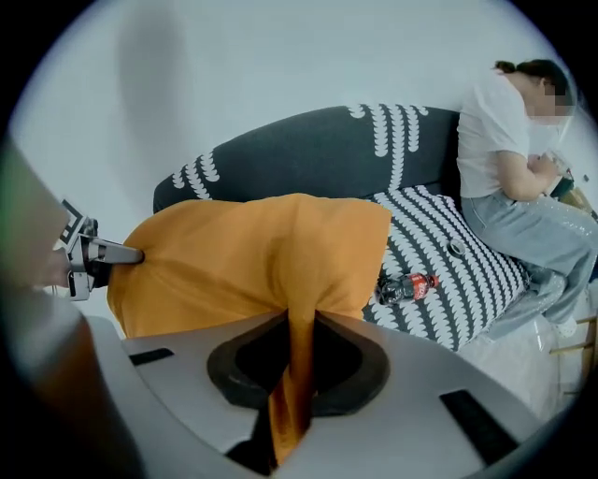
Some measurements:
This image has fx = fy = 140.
Point to a cola bottle. (407, 286)
Given 0.7 meters, is point (205, 140) nearer the camera than that? yes
Where along the depth axis is point (395, 146), counting from the camera? about 0.364 meters
